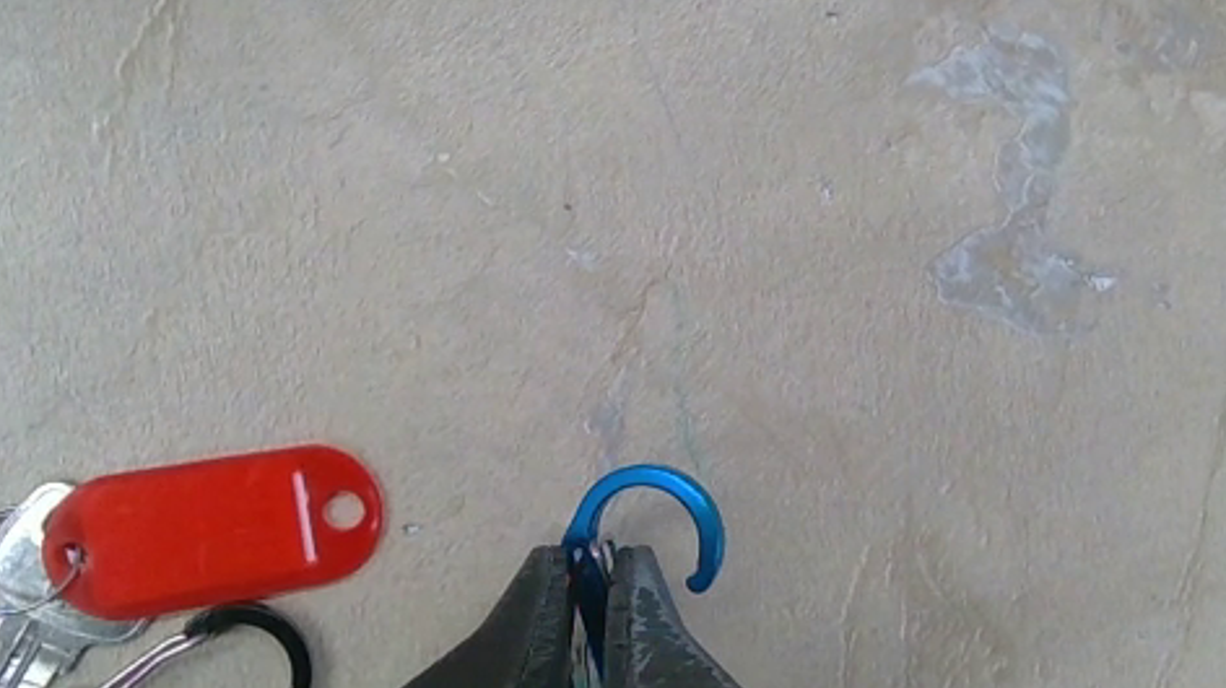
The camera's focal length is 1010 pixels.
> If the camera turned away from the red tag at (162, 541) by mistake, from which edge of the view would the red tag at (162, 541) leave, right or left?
Left
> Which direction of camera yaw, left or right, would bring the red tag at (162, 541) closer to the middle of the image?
Left
